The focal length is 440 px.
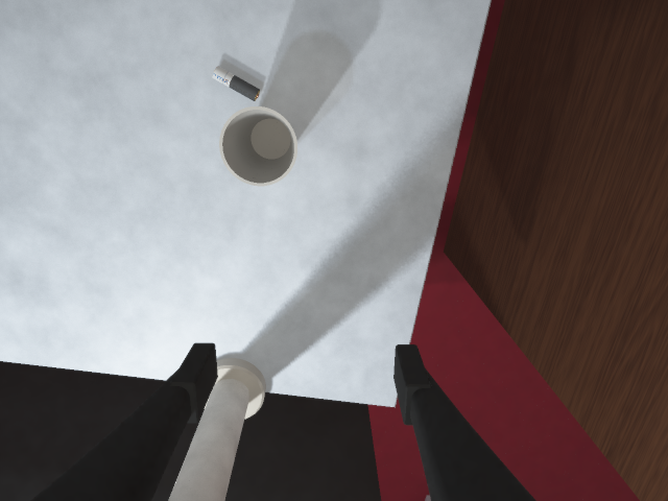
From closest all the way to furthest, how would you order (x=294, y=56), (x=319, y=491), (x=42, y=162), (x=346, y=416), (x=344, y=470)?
(x=294, y=56) → (x=42, y=162) → (x=319, y=491) → (x=344, y=470) → (x=346, y=416)

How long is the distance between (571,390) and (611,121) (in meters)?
0.43

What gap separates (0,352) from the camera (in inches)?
23.08

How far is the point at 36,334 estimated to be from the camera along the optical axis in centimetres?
57.9

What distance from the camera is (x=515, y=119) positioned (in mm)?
1051

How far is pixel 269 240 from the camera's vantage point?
543mm

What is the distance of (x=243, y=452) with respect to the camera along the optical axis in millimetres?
720

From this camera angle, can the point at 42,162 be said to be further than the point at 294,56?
Yes

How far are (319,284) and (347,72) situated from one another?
0.835 feet

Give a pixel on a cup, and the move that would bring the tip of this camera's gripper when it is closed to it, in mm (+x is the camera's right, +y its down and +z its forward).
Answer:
(258, 146), offset (-76, -161, 336)

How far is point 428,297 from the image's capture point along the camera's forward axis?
150.8 centimetres

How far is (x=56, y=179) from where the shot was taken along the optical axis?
1.689 feet

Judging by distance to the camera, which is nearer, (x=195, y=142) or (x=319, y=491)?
(x=195, y=142)

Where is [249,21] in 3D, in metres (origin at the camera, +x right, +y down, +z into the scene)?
(-0.089, -0.243, 0.466)

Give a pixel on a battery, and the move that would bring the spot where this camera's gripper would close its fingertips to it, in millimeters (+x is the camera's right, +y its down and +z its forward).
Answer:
[236, 84], offset (-94, -221, 304)

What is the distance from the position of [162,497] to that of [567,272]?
73.0cm

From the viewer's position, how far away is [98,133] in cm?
49.9

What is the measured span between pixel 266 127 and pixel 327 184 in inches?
3.71

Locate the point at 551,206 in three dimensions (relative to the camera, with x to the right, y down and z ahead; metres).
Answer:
(0.416, -0.085, 0.838)
